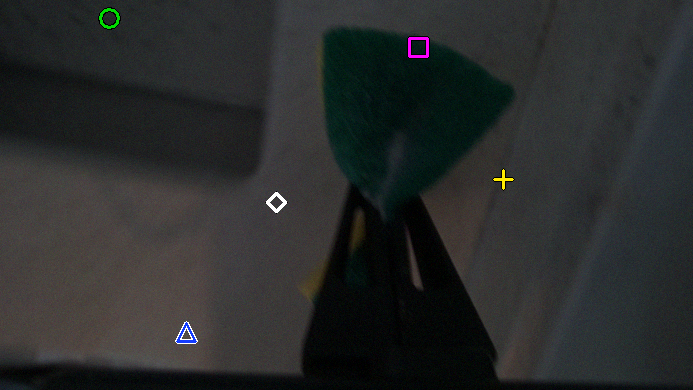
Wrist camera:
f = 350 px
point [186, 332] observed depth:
17.5 cm.
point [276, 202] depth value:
15.6 cm.
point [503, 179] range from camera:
14.9 cm.
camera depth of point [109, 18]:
13.7 cm.
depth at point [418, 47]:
9.8 cm.
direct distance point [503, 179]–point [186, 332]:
16.8 cm.
